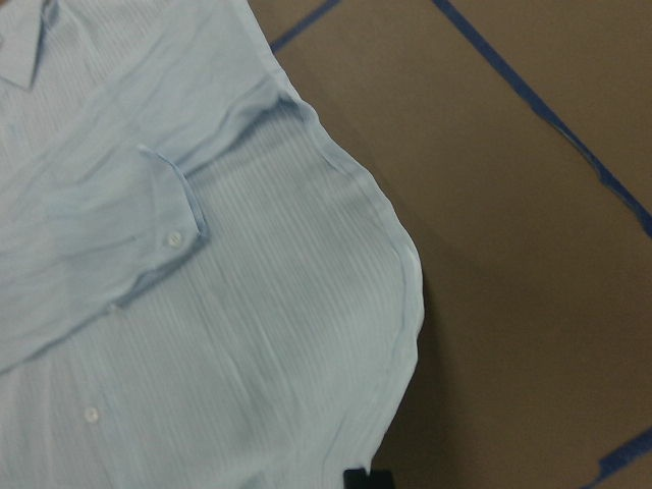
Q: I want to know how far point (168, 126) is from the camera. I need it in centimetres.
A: The camera is 41.1 cm from point (168, 126).
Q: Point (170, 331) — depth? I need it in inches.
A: Depth: 14.7 in.
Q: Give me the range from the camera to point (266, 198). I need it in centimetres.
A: 37.7 cm or so.
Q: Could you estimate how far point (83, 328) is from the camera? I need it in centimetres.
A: It's 39.6 cm away.
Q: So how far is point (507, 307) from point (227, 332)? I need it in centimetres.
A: About 20.3 cm apart.
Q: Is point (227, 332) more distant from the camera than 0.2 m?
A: yes
